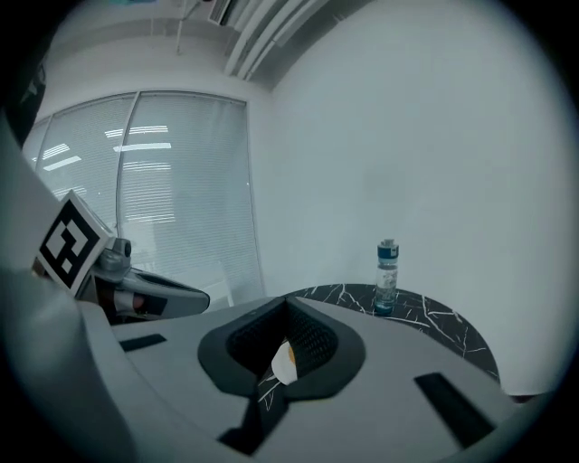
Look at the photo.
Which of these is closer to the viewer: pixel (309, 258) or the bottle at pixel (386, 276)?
the bottle at pixel (386, 276)
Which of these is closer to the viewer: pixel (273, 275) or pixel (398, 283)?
pixel (398, 283)
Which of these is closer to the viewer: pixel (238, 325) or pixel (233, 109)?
pixel (238, 325)
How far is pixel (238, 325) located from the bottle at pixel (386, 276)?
approx. 488 millimeters
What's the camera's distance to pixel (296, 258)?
approx. 969 millimeters
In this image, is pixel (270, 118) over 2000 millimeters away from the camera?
no
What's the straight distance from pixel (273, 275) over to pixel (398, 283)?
approx. 929 millimeters
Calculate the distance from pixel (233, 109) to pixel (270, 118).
approx. 436 millimeters
